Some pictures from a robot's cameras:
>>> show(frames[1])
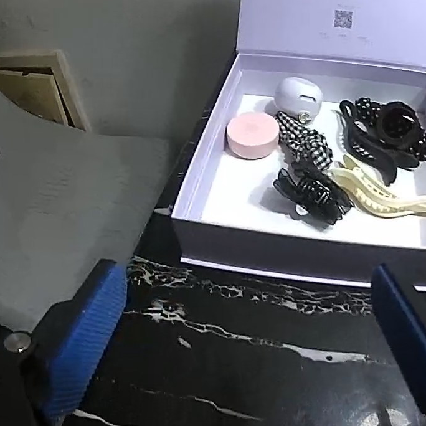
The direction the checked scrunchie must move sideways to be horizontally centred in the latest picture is left.
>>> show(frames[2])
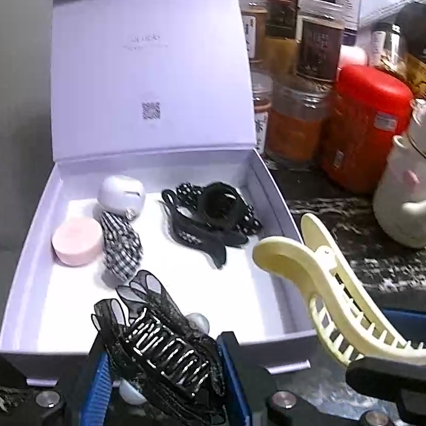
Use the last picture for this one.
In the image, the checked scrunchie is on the left.
